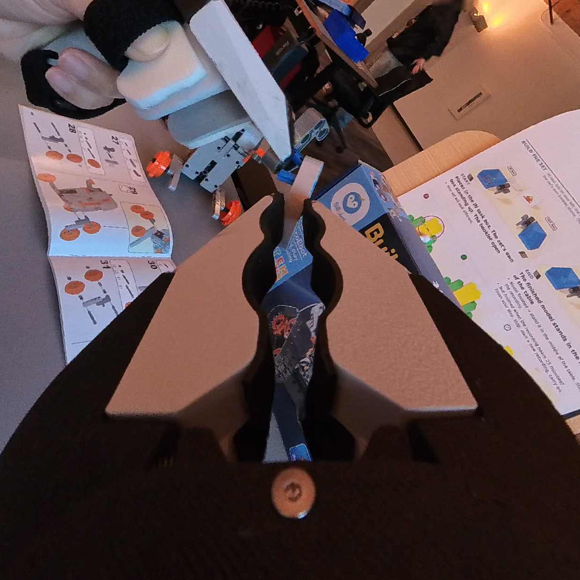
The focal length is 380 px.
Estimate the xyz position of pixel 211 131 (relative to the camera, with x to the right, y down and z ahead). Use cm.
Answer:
(-3.9, -8.1, 17.8)

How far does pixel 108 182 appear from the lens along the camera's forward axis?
406 mm

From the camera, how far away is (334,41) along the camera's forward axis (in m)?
2.05

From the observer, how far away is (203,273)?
96mm

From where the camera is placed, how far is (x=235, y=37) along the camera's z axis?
0.13 m

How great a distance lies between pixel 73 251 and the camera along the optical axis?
0.35m

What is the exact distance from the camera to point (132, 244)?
0.39 m

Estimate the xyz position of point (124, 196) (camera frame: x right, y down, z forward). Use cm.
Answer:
(-18.4, -10.9, 40.9)

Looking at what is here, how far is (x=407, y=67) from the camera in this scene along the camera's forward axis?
9.602ft

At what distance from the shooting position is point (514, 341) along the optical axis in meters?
0.41

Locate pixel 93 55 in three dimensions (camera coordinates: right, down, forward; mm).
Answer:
(-97, -118, 171)

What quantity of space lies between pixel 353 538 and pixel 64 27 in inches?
9.24

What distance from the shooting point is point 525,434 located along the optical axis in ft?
0.21
